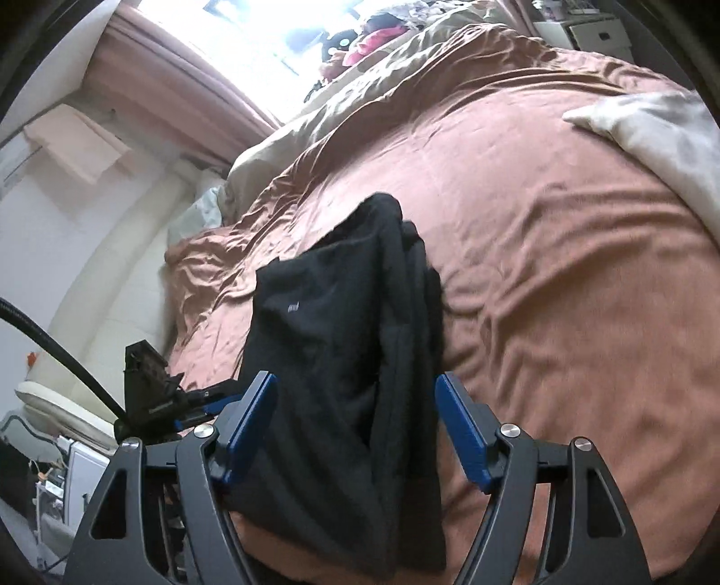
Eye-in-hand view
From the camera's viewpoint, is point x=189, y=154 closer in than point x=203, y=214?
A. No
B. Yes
A
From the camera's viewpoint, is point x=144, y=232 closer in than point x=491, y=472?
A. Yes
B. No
B
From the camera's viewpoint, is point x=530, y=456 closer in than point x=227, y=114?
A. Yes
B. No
A
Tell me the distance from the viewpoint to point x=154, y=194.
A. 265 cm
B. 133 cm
B
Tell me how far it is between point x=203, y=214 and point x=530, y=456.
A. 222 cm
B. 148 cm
B
